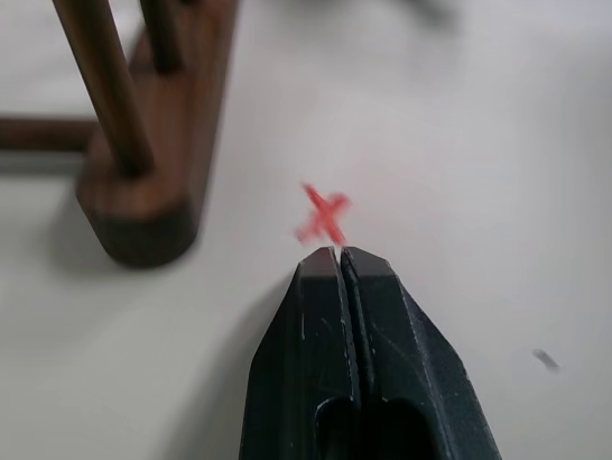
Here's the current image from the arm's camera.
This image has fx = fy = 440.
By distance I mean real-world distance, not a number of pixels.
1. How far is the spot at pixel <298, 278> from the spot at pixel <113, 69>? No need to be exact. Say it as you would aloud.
five centimetres
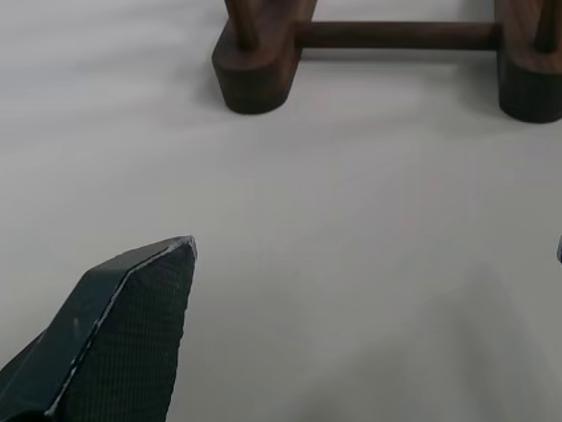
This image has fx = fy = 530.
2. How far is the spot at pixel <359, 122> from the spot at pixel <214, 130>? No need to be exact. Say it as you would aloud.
five centimetres
